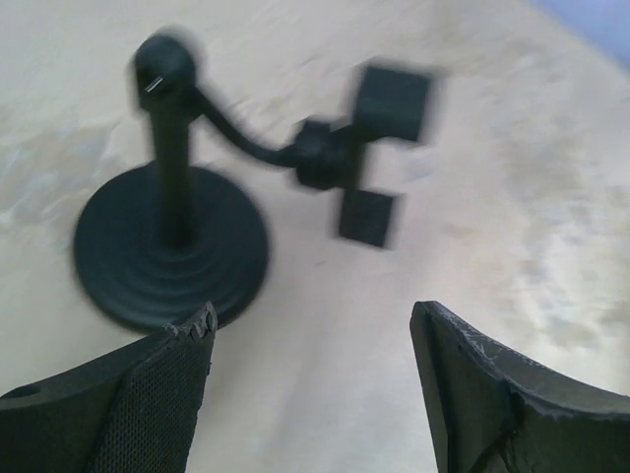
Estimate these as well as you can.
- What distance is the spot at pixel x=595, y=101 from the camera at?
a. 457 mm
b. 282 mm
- a
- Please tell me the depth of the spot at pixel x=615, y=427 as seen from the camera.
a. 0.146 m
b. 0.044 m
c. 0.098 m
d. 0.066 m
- b
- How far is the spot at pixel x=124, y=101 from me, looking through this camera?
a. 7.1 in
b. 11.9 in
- b
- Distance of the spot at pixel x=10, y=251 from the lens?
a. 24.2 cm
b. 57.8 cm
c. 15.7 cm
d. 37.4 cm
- a
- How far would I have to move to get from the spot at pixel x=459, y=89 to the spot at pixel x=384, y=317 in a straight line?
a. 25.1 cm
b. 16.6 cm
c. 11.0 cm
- a
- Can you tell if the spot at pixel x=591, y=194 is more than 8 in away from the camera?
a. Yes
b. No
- a
